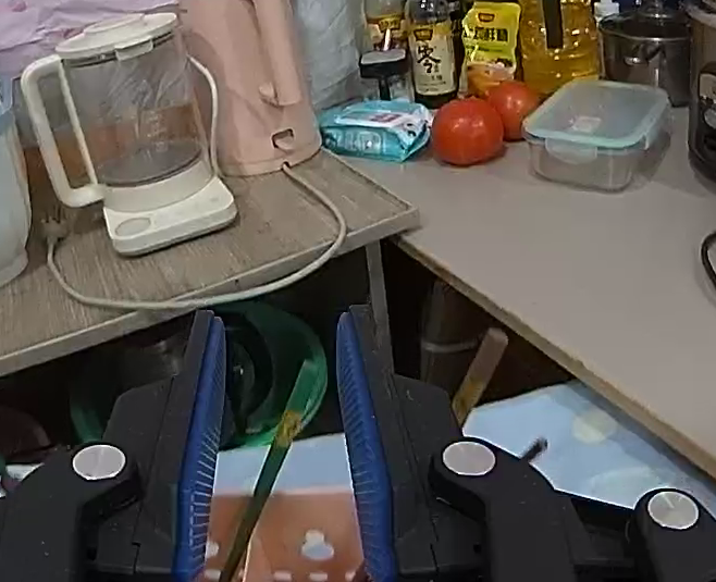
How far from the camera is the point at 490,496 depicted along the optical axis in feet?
0.26

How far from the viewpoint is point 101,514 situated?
74mm

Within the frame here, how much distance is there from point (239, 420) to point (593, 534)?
2.750 feet

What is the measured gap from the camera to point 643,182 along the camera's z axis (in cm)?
72.4

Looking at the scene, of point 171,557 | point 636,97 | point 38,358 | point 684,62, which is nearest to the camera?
point 171,557

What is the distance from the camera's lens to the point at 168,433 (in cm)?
9.0

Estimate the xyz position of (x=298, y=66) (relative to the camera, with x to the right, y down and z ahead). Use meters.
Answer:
(-0.066, -0.255, 0.739)

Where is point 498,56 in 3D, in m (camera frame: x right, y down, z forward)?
(0.208, -0.328, 0.912)

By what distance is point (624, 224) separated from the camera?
66.1 centimetres

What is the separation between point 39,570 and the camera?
0.06 metres

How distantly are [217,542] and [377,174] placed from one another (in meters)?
0.59

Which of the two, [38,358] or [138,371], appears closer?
[38,358]

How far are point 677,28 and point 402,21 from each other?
16.82 inches

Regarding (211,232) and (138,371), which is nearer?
(211,232)

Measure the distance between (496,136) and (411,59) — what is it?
0.794 feet

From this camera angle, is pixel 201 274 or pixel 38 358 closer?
pixel 38 358

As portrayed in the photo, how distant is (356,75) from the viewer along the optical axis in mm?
1010

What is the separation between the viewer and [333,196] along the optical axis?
2.444 feet

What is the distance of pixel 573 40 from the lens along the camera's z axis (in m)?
0.83

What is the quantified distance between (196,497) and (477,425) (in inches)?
18.32

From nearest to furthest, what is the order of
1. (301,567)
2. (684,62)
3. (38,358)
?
(301,567), (38,358), (684,62)

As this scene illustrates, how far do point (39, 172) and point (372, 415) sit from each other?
2.377ft

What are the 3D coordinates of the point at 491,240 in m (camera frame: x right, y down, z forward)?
(0.135, -0.048, 0.676)
